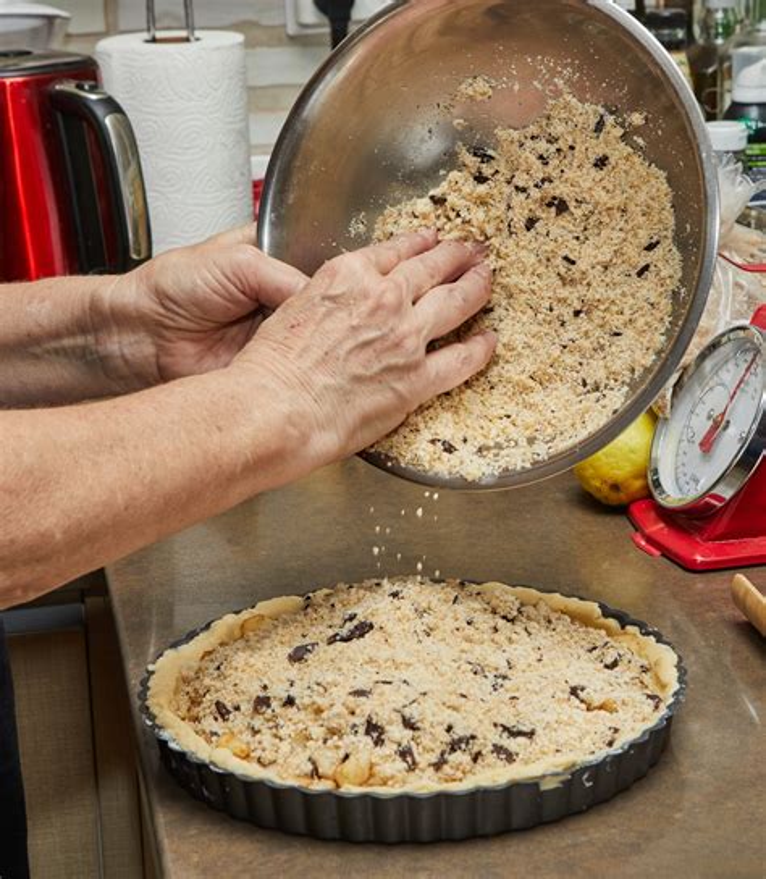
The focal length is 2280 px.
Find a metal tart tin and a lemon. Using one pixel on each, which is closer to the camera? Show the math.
Metal tart tin: at (420, 805), depth ~ 117.6 cm
Lemon: at (621, 466), depth ~ 155.1 cm
Compare the depths: 117.6 < 155.1
Closer to the camera: metal tart tin
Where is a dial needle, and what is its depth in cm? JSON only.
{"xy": [724, 411], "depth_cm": 149.3}
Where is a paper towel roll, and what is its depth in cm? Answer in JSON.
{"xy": [186, 128], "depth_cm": 192.4}
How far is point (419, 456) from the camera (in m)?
1.32
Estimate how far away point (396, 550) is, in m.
1.54
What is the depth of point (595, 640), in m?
1.32
